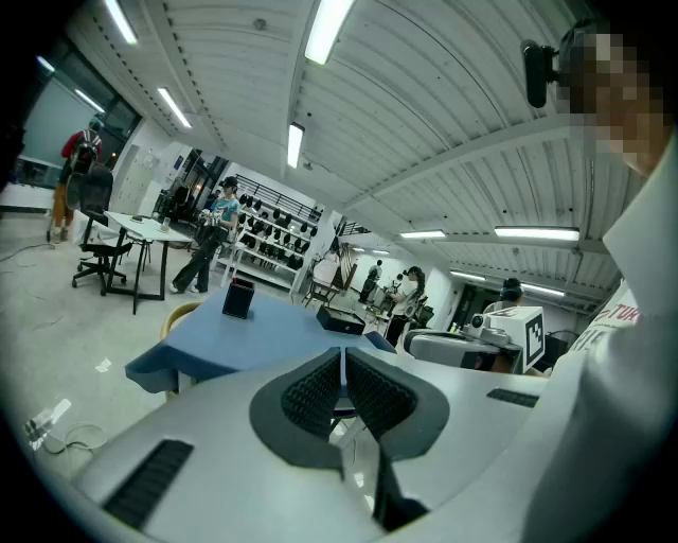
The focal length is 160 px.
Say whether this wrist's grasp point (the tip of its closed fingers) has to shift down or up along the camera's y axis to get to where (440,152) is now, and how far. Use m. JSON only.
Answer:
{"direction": "up", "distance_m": 1.514}

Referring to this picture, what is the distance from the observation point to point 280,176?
12.432ft

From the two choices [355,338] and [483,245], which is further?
[483,245]

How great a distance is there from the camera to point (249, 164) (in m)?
3.455

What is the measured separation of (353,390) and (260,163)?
4.931 metres

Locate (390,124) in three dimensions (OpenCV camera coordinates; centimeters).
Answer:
(59.5, -173.2, 146.0)

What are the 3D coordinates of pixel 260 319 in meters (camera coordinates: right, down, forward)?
(-0.313, 0.193, 0.572)

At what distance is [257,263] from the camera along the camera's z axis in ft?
13.172

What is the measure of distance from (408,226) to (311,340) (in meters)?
3.919

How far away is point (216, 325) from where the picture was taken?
0.405 m

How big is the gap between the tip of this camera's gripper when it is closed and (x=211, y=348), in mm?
412

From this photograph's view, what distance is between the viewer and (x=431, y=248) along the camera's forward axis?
440.9cm

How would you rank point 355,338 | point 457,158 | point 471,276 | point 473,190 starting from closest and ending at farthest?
point 355,338 < point 457,158 < point 473,190 < point 471,276

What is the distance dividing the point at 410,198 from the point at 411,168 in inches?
31.68

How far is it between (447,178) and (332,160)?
1.985 meters

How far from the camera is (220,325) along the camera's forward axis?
1.367 feet

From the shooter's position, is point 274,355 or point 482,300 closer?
point 274,355

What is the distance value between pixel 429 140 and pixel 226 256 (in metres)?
4.512

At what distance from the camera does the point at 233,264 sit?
3.073m

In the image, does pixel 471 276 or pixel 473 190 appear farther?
pixel 471 276

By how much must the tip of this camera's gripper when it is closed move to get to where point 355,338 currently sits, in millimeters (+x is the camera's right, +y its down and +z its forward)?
(71, 302, 681)

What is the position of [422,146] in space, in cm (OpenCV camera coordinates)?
(102.6, -155.0, 157.9)

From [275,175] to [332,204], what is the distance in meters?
1.723

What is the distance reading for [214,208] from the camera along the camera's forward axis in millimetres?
1761

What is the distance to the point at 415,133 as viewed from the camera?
1423 millimetres

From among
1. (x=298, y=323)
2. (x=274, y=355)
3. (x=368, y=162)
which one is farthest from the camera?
(x=368, y=162)

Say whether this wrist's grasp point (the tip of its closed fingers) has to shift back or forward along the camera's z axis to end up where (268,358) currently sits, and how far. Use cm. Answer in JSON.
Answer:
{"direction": "forward", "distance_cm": 28.3}
